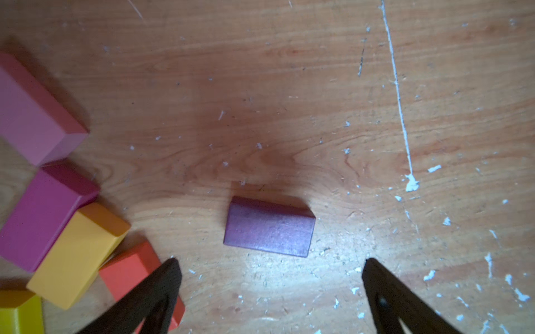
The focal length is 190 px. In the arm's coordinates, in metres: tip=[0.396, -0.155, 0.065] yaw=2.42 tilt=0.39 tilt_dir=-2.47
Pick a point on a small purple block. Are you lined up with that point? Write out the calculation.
Small purple block: at (269, 226)
Where the gripper would land: (266, 237)
Gap right in the image ≈ 0.002 m
Gap up in the image ≈ 0.007 m
Image right, in the arm's axes = (cos(yaw), sin(yaw)) = (cos(2.42), sin(2.42)) = (-0.751, 0.661)
Image up, in the arm's axes = (-sin(yaw), cos(yaw)) = (-0.661, -0.751)
Move = gap right · image right + gap up · image up = 0.002 · (-0.751, 0.661) + 0.007 · (-0.661, -0.751) = (-0.006, -0.004) m
Target = tip + move = (0.396, -0.155) + (-0.006, -0.004) = (0.390, -0.159) m
Distance to move = √((-0.006)² + (-0.004)²) = 0.007 m
Lined up (within 0.02 m)? 0.007 < 0.02, so yes
